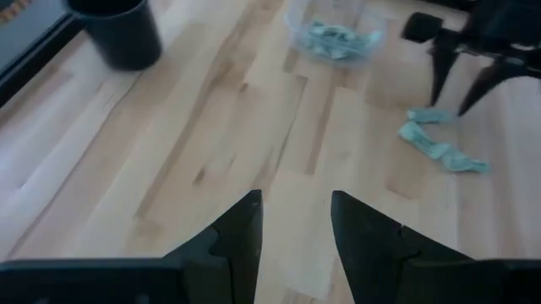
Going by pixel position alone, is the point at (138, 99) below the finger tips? no
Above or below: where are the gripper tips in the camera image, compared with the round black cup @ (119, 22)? below
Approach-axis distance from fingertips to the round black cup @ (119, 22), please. 0.262m
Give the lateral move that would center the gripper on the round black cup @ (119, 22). left by 0.195m
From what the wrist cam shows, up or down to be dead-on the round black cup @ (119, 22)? up
